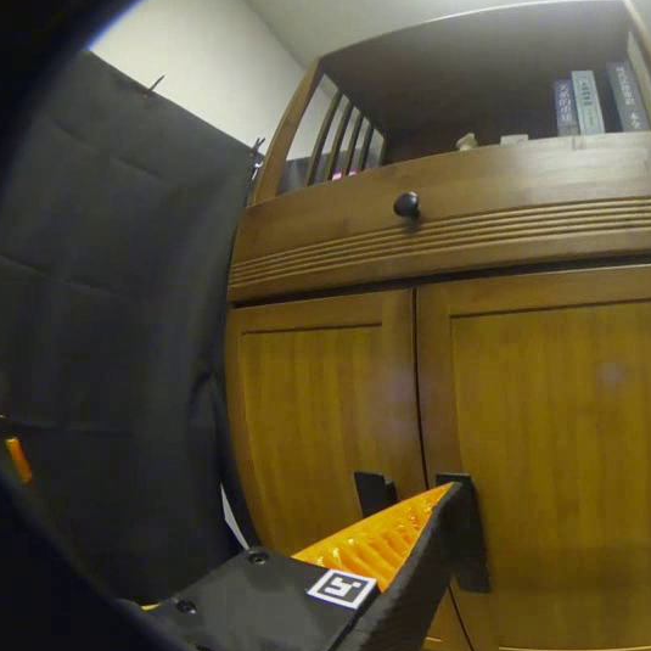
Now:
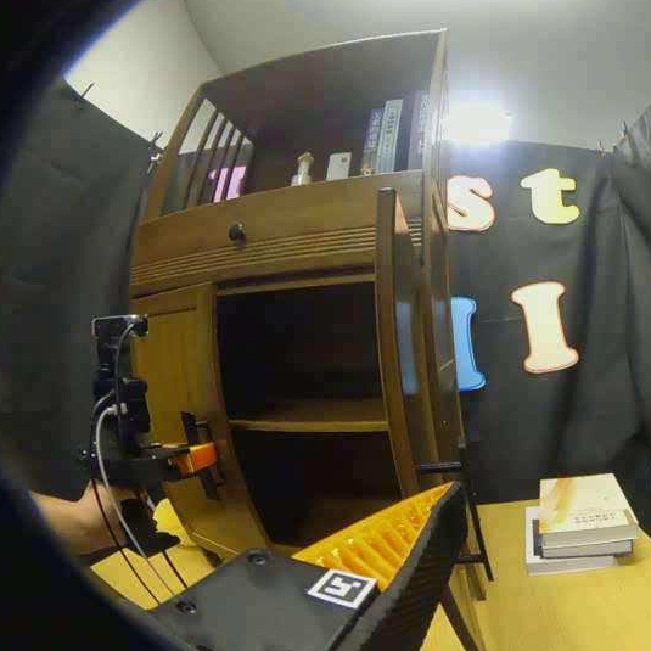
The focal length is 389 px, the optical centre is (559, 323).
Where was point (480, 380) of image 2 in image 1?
out of view
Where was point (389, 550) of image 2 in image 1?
on the gripper
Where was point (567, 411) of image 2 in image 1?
out of view
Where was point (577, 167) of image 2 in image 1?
out of view
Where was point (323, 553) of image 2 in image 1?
on the gripper
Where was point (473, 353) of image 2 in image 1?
out of view
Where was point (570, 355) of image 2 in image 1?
out of view
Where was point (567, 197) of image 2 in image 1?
out of view
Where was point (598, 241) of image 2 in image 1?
out of view
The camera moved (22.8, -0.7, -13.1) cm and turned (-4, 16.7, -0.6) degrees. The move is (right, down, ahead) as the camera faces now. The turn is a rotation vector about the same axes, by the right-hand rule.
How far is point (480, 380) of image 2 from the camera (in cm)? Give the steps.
In image 1: out of view, so can't triangulate
Depth ≈ 116.3 cm
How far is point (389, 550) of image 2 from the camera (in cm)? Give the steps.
In image 1: it moves with the camera, so can't triangulate
Depth ≈ 8.7 cm
